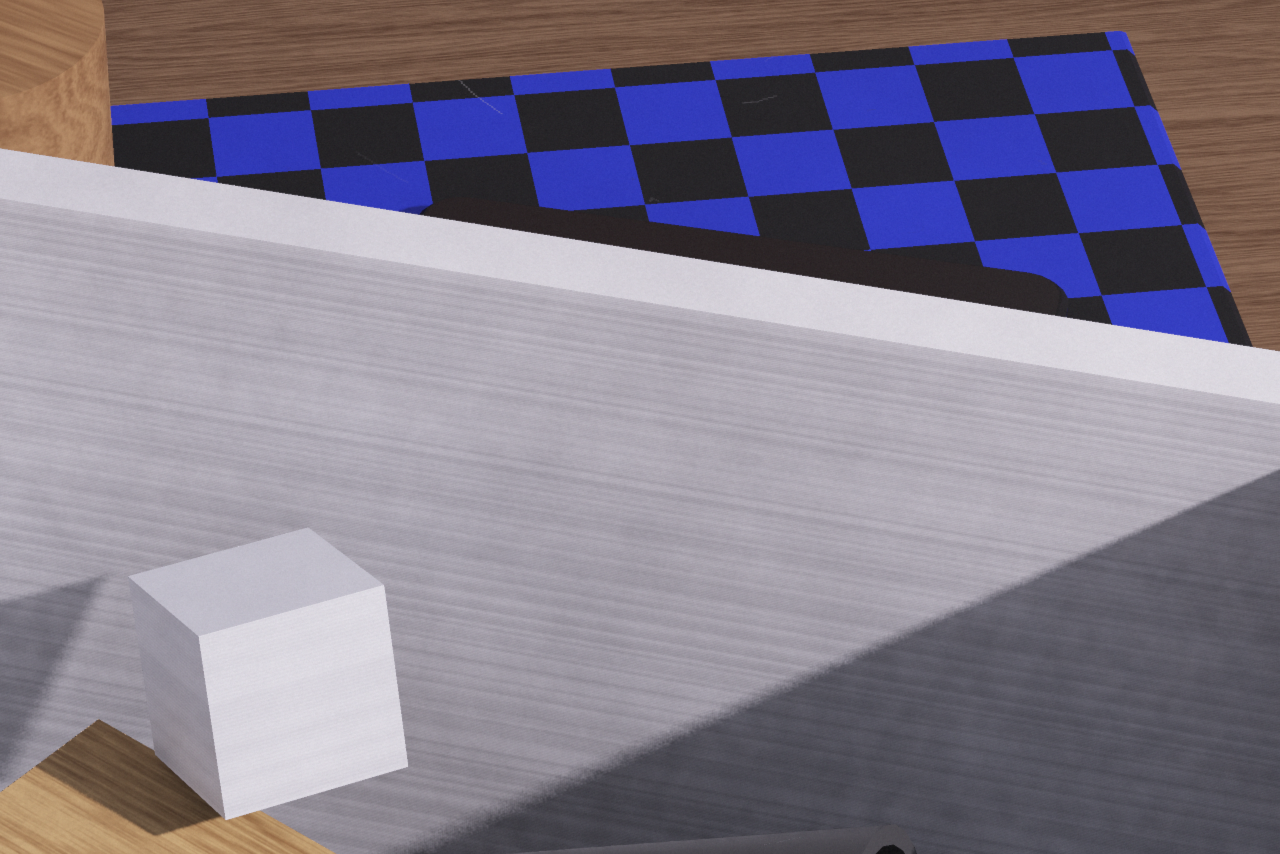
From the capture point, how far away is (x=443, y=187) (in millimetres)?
1097

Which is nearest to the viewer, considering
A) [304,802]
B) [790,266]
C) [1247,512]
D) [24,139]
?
[1247,512]

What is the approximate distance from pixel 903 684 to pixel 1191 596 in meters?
0.054

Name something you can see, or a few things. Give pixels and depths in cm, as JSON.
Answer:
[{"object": "block", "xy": [268, 672], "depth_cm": 77.6}]

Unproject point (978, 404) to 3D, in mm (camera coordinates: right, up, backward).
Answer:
(53, 4, -775)

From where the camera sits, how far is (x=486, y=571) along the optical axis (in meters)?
0.822

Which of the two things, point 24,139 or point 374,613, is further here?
point 24,139

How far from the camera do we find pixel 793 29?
2612mm

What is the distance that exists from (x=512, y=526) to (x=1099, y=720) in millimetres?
101

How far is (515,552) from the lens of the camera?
0.818m

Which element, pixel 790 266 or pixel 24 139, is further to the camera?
pixel 790 266

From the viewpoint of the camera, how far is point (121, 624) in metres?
0.850

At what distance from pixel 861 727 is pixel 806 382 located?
71 mm

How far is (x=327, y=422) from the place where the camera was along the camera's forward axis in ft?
2.660

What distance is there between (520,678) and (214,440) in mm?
66

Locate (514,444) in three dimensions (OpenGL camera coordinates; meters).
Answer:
(-0.020, -0.003, -0.804)

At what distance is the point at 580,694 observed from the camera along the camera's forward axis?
0.833m

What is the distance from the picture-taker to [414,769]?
0.853 metres
